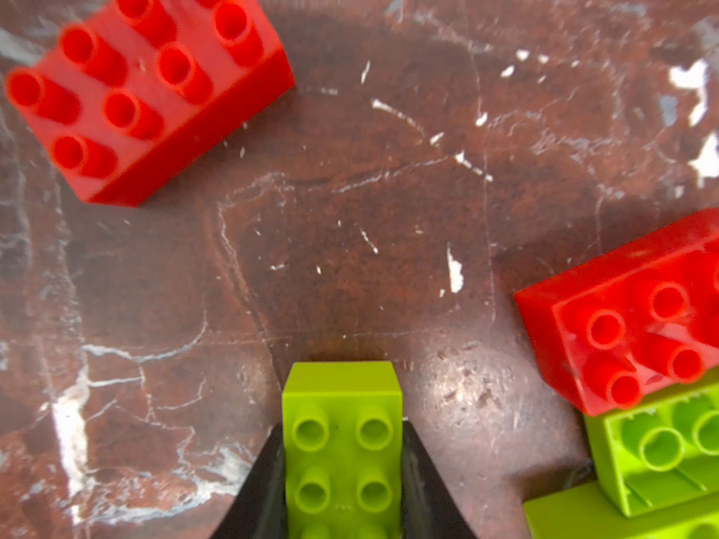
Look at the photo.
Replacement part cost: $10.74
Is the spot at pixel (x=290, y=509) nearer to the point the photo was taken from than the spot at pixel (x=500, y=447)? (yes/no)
Yes.

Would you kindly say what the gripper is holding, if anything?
The gripper is holding a lime green studded plastic brick.

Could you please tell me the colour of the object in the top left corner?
The object in the top left corner is red.

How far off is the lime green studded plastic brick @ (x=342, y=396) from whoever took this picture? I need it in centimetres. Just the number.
8.0

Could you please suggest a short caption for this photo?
Toy bricks on a marbled surface

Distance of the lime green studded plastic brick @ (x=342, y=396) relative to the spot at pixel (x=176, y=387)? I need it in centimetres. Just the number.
6.1

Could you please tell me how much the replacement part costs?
The replacement part costs $10.74.

